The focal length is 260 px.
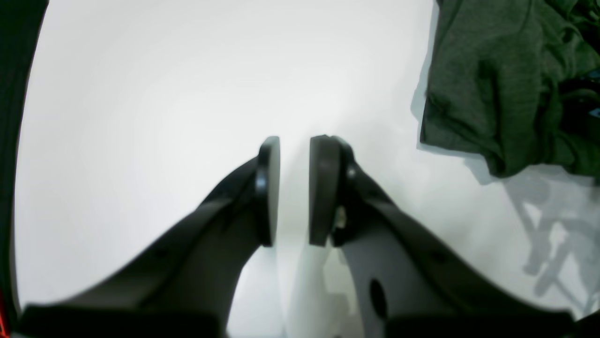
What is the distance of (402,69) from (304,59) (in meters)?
0.08

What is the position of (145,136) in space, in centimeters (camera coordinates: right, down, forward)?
(-11.3, -2.5, 17.9)

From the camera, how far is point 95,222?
0.17 meters

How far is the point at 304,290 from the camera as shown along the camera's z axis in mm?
180

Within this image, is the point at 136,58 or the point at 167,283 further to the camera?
the point at 136,58

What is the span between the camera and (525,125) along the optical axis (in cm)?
17.5

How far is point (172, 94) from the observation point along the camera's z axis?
7.25 inches

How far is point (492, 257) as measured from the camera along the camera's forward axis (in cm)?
19.3

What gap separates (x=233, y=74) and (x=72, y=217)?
147 mm

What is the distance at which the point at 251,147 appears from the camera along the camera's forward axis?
185 mm

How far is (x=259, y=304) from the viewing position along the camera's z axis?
176 millimetres

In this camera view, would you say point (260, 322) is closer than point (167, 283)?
No

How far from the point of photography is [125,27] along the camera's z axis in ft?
0.61

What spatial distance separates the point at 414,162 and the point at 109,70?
0.769 feet

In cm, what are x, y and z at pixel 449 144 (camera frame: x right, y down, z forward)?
(11.0, -2.0, 19.3)

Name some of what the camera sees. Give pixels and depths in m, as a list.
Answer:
- shirt (497,89): 0.178 m

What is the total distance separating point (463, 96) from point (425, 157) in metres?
0.05
